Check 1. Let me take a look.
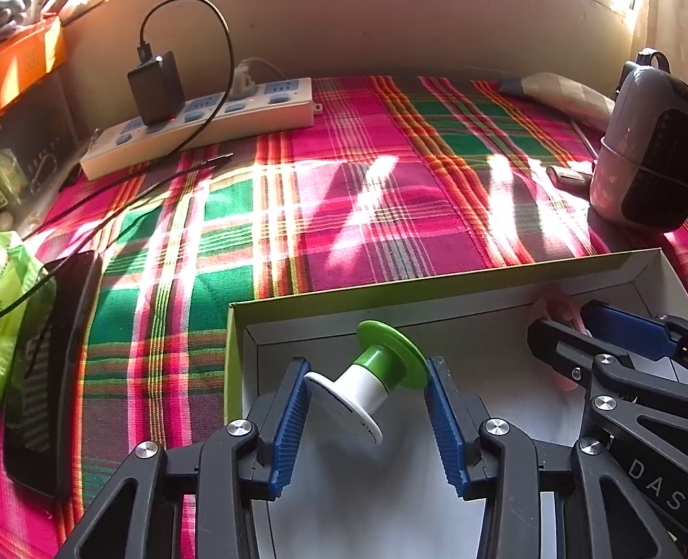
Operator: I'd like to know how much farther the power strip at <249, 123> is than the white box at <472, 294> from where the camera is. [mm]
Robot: about 120 mm
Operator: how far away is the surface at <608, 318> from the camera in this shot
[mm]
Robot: about 119 mm
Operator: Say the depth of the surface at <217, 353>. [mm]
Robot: about 141 mm
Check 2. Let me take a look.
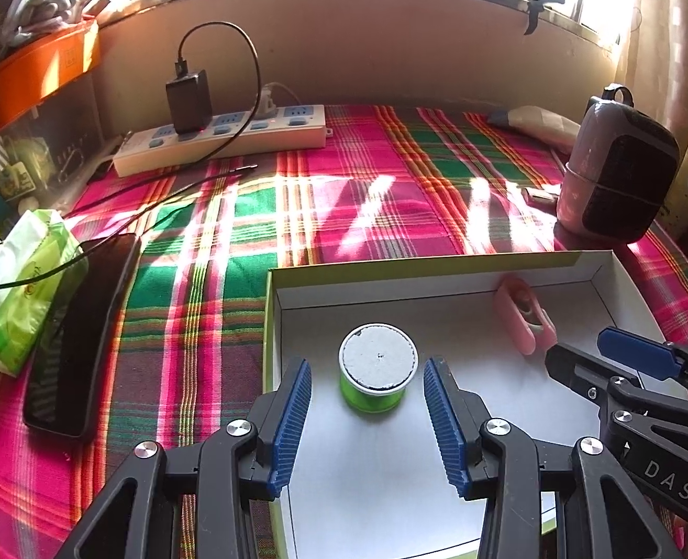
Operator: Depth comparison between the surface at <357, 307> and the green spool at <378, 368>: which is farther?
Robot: the surface at <357, 307>
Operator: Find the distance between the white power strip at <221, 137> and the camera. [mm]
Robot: about 294 mm
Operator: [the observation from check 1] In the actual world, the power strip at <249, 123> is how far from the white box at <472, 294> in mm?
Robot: about 232 mm
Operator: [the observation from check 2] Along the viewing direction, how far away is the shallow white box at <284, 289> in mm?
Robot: about 171 mm
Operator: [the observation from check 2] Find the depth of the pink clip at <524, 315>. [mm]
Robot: about 167 mm
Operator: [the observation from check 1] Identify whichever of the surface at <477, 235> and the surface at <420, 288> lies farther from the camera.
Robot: the surface at <477, 235>
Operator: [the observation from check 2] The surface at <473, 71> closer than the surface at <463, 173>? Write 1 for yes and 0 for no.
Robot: 0
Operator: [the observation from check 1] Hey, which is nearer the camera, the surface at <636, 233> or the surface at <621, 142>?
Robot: the surface at <621, 142>
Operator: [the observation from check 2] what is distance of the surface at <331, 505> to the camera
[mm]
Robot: about 117 mm
